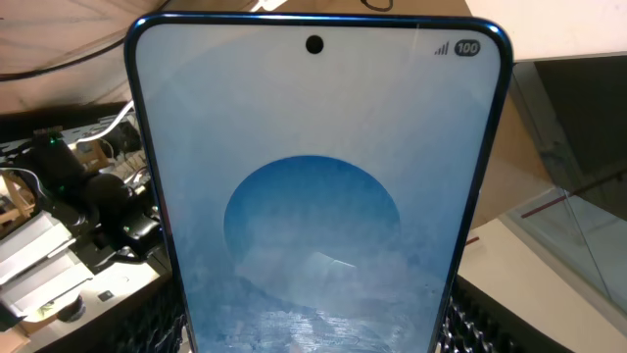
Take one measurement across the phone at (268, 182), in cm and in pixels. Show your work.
Physical size ≈ 7.6 cm
Opposite edges: (153, 182), (480, 183)
Apparent size = √((480 - 153)² + (183 - 182)²) = 327 px
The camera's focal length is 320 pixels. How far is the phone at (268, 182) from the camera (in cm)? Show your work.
Distance = focal length × physical size / apparent size = 320 × 7.6 / 327 = 7.4 cm
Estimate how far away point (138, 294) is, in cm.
7.5
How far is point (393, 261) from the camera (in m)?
0.08
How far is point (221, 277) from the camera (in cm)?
8.6
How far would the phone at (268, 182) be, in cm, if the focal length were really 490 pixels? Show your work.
Distance = focal length × physical size / apparent size = 490 × 7.6 / 327 = 11.4 cm
